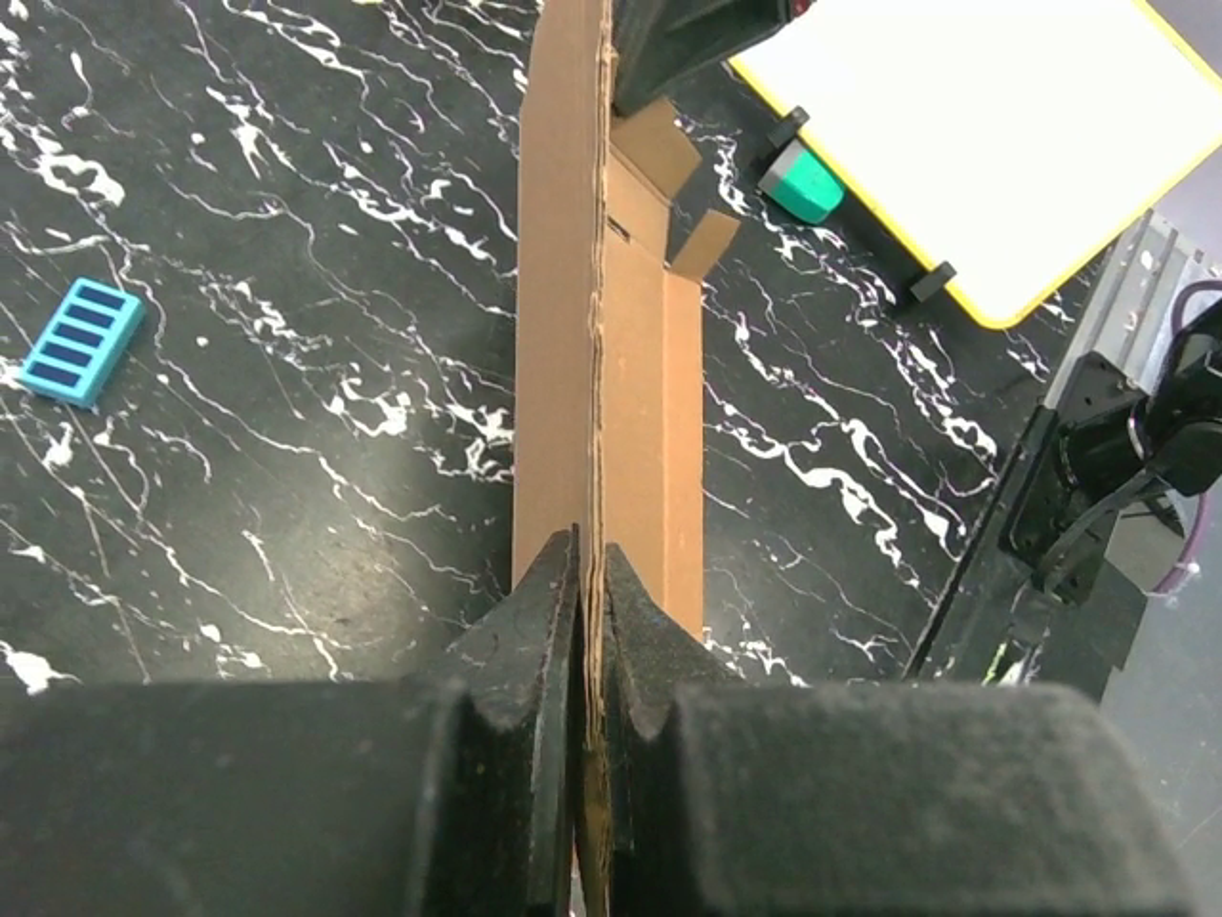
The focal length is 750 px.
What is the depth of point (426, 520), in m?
0.382
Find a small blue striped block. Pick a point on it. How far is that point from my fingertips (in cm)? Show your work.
Where the fingertips would meet: at (588, 559), depth ≈ 14.9 cm
Small blue striped block: at (83, 342), depth ≈ 34.7 cm
Forward = object depth - fingertip depth = 34.7 - 14.9 = 19.8 cm
Right of the fingertips ≈ -23.9 cm
Down from the fingertips ≈ -7.5 cm
Distance = √(forward² + right² + down²) = √(19.8² + (-23.9)² + (-7.5)²) = 31.9 cm
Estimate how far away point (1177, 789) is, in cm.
46.8
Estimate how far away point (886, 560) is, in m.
0.458
